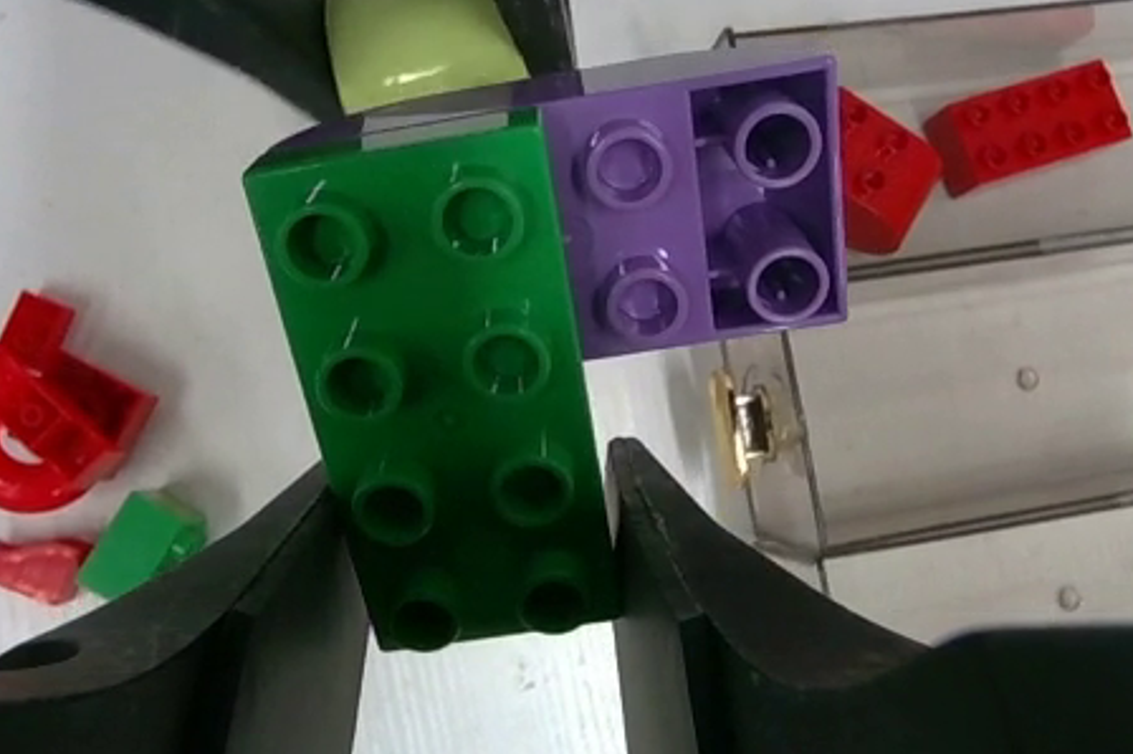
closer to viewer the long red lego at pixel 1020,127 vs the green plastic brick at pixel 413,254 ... green plastic brick
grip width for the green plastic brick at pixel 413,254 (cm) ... 3
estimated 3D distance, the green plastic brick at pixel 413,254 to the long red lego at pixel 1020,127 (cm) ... 32
